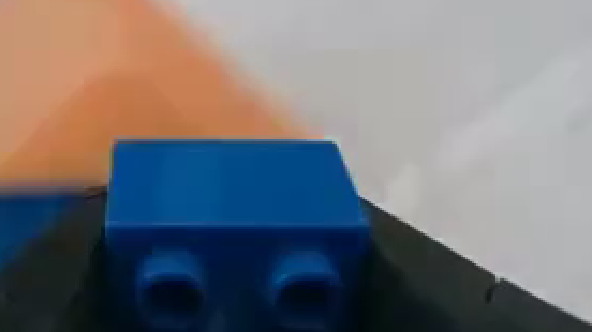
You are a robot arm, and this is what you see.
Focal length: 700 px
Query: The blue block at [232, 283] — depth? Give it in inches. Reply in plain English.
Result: The depth is 3.3in.
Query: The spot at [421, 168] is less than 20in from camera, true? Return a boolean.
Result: true
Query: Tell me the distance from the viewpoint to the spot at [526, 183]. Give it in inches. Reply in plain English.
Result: Its depth is about 10.1in.
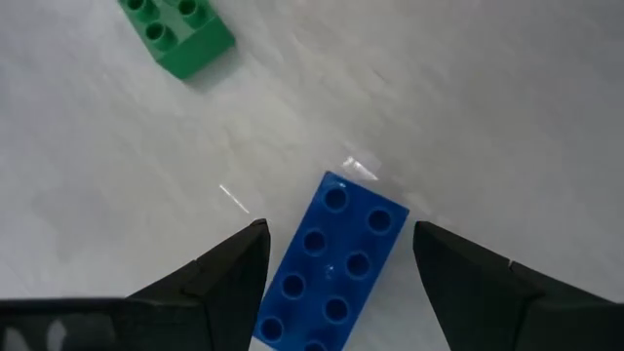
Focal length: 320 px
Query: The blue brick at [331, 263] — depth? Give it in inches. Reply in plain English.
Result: The depth is 4.3in.
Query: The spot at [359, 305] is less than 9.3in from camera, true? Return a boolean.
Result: true
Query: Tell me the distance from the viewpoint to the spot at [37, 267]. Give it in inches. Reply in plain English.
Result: Its depth is about 5.7in.
